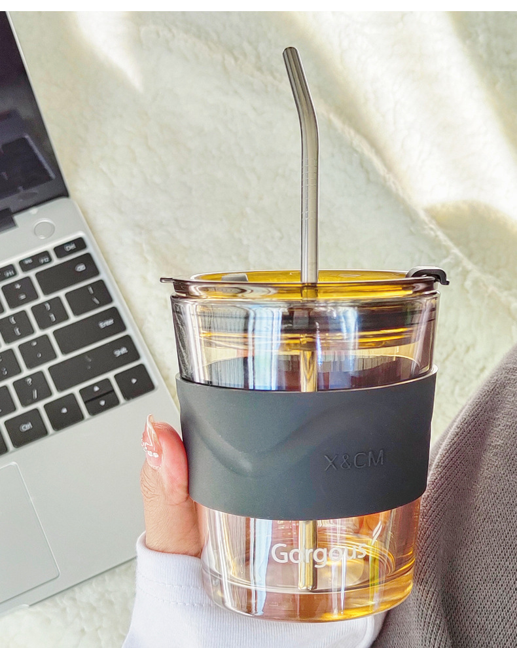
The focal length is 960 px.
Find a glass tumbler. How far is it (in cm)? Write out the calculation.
Pixel: (305, 364)
Edges: (298, 273), (313, 621)
Apparent size = sqrt((313 - 298)^2 + (621 - 273)^2) = 348 px
True size: about 11.5 cm
Distance = focal length * true size / apparent size = 960 * 11.5 / 348 = 31.7 cm
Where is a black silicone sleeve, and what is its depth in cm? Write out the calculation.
Pixel: (306, 448)
Edges: (186, 451), (428, 446)
Apparent size = sqrt((428 - 186)^2 + (451 - 446)^2) = 242 px
True size: about 7.9 cm
Distance = focal length * true size / apparent size = 960 * 7.9 / 242 = 31.3 cm
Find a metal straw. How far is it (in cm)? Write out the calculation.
Pixel: (307, 275)
Edges: (291, 47), (311, 589)
Apparent size = sqrt((311 - 291)^2 + (589 - 47)^2) = 542 px
True size: about 18.2 cm
Distance = focal length * true size / apparent size = 960 * 18.2 / 542 = 32.2 cm
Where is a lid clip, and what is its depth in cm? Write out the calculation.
Pixel: (429, 273)
Edges: (409, 270), (449, 282)
Apparent size = sqrt((449 - 409)^2 + (282 - 270)^2) = 42 px
True size: about 1.4 cm
Distance = focal length * true size / apparent size = 960 * 1.4 / 42 = 32.0 cm
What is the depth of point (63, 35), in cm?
53.1
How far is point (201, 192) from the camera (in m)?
0.531
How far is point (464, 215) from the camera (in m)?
0.545
